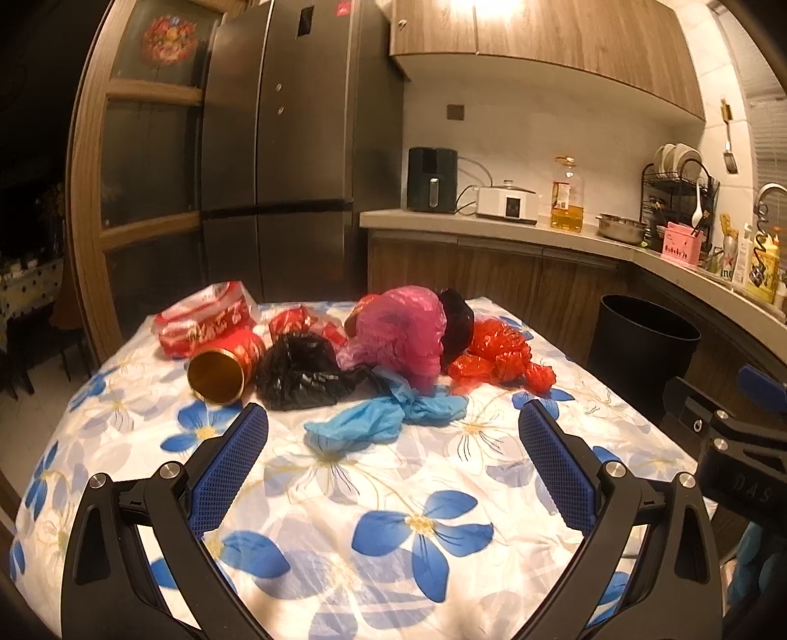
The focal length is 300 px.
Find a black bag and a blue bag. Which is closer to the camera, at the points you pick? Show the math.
Black bag: at (305, 371), depth ≈ 29.4 cm
Blue bag: at (384, 416), depth ≈ 26.0 cm
Comparison: 26.0 < 29.4
Closer to the camera: blue bag
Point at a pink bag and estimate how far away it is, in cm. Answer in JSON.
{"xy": [401, 327], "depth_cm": 28.1}
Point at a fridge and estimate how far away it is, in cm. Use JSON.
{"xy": [285, 147], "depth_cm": 86.5}
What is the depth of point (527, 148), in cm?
122.0
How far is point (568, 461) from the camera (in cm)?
7.0
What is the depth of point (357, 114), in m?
0.85
